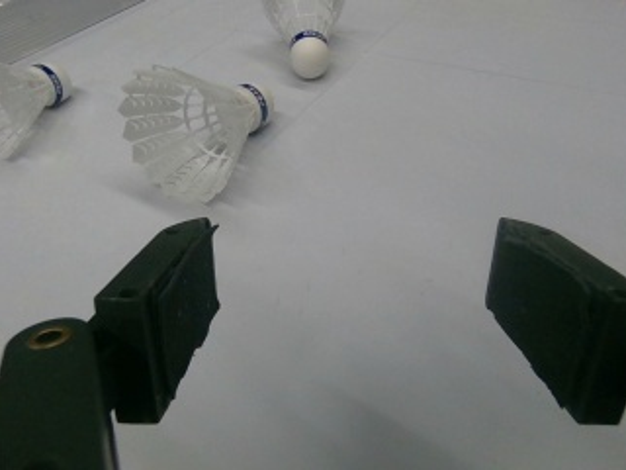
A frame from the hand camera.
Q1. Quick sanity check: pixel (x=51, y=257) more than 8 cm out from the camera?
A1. Yes

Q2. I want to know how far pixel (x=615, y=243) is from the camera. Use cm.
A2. Approx. 16.7 cm

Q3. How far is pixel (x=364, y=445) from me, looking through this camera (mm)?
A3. Approx. 126 mm

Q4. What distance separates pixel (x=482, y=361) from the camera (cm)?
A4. Approx. 13.9 cm

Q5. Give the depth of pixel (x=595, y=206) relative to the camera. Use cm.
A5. Approx. 18.1 cm

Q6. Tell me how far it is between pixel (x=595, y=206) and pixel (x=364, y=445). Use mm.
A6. Approx. 142 mm

